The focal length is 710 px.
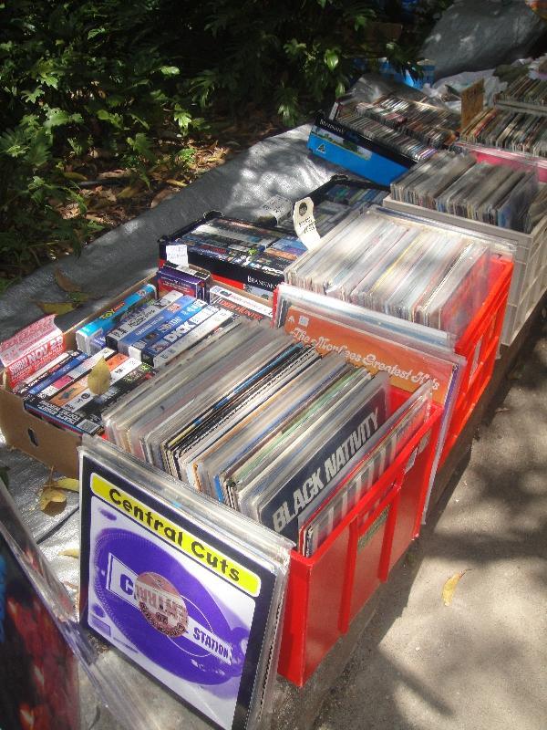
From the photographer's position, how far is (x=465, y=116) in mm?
3658

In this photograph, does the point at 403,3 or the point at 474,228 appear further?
the point at 403,3

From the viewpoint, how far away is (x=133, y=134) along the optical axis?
5074 millimetres

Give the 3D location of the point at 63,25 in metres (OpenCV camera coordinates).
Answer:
(-1.36, -2.21, 4.61)

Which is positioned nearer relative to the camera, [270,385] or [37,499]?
[270,385]

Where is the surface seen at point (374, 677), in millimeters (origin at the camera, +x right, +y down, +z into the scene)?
(323, 1001, 2273)

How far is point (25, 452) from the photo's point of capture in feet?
9.07

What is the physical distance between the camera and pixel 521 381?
349cm

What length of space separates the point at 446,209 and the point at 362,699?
1.80 metres

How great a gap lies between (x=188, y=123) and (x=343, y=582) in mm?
3992

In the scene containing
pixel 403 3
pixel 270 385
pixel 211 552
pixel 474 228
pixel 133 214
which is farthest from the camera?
pixel 403 3

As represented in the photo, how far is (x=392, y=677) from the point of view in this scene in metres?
2.28

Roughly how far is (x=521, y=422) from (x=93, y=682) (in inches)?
96.9

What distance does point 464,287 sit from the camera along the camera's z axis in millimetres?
2234

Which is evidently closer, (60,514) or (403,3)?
(60,514)

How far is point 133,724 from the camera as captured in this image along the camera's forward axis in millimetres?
1579

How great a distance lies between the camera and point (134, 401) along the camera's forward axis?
183 cm

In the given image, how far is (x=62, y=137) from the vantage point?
16.0ft

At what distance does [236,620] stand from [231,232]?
2197 millimetres

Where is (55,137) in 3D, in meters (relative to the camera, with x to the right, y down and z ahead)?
(-1.47, -1.53, 4.78)

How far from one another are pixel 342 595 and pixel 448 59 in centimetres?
484

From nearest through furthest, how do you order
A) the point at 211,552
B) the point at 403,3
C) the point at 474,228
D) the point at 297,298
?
the point at 211,552 < the point at 297,298 < the point at 474,228 < the point at 403,3

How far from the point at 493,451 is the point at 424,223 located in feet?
3.62
